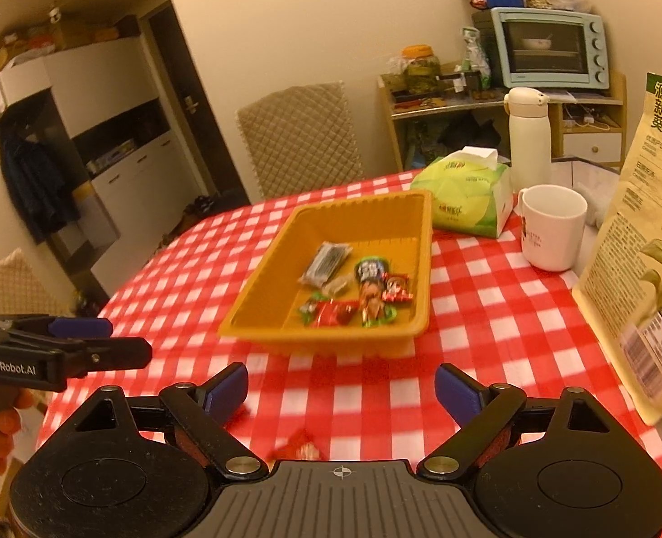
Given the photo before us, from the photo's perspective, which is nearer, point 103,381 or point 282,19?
point 103,381

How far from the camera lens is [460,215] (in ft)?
1.436

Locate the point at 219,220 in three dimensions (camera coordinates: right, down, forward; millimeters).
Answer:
(-269, -119, 779)

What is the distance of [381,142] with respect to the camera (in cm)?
140.1

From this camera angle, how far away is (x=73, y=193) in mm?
1930

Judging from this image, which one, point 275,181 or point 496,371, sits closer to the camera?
point 496,371

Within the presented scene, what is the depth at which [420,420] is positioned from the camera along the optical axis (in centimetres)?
26.9

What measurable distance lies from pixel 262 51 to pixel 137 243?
5.996 feet

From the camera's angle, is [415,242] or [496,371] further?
[415,242]

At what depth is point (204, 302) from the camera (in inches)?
20.27

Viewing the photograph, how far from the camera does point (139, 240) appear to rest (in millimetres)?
2375

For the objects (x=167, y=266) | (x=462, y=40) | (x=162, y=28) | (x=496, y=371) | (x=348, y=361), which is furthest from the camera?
(x=162, y=28)

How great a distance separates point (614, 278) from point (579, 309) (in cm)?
6.5

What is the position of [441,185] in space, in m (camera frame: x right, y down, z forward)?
(0.155, -0.119, 0.449)

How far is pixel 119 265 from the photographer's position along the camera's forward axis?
2146 mm

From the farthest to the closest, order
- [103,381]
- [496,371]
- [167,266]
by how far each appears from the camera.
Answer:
[167,266], [103,381], [496,371]

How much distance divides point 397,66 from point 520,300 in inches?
43.71

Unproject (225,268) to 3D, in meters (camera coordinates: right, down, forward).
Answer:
(-0.189, -0.002, 0.583)

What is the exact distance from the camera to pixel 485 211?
410 mm

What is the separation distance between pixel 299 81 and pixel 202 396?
144.3cm

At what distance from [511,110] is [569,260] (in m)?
0.248

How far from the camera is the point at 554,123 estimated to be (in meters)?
0.895

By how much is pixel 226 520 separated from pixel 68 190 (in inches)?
105.04
